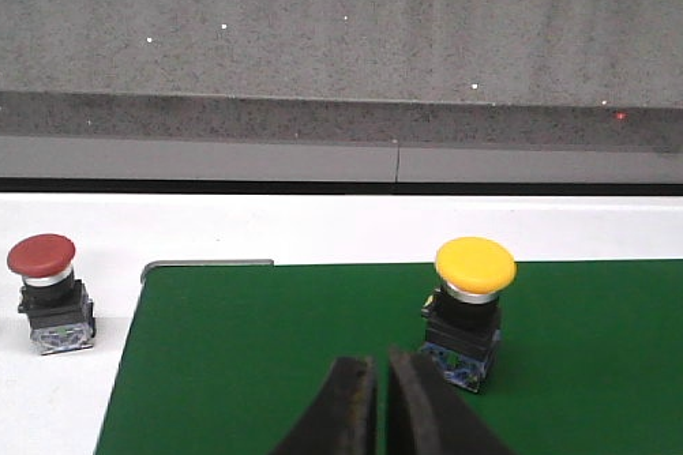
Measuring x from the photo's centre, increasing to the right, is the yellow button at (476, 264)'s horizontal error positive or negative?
positive
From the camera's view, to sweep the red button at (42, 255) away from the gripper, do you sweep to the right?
no
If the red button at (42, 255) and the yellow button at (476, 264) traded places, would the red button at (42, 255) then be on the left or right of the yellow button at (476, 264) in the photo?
right
